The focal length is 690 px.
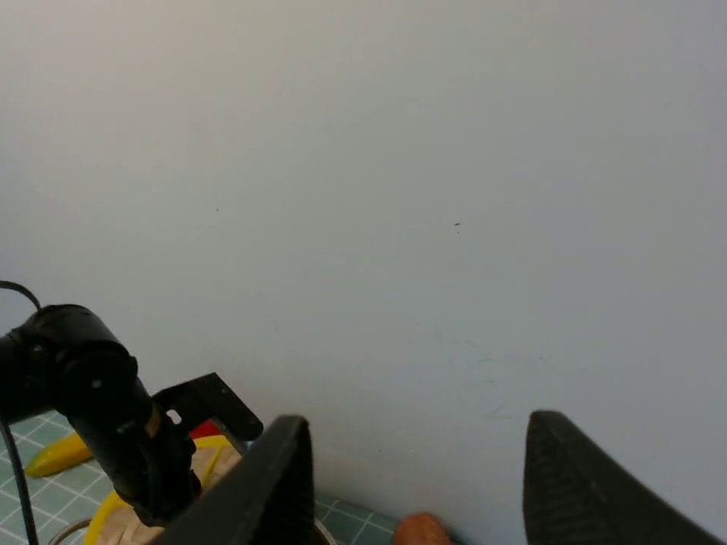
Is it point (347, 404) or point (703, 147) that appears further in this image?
point (347, 404)

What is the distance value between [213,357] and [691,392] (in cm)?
52.9

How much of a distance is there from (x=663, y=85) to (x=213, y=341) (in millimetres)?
561

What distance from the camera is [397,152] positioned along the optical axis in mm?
609

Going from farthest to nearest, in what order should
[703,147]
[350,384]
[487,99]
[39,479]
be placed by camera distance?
[39,479] → [350,384] → [487,99] → [703,147]

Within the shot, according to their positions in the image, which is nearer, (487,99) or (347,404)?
(487,99)

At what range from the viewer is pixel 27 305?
0.947m

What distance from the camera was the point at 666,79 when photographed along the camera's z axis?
0.490 metres

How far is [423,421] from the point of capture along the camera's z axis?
73.9cm

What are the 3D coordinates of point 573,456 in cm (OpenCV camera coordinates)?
(3.0, 2.6, 9.6)

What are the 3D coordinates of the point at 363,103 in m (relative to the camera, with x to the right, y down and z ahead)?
(0.000, -0.148, 0.602)

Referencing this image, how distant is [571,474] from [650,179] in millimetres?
481

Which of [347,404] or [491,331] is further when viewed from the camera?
[347,404]

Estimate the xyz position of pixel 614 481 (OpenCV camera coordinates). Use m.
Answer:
(0.033, 0.027, 0.089)

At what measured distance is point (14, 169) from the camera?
83.5 centimetres

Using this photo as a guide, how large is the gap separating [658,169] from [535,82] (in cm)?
11.6

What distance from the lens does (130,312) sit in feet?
2.842

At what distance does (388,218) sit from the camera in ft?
2.113

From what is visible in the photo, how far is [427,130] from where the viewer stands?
587mm

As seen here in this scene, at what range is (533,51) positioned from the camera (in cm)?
52.1

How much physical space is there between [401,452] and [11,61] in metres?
0.599

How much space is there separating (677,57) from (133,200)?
563 mm

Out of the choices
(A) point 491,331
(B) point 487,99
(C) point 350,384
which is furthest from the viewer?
(C) point 350,384
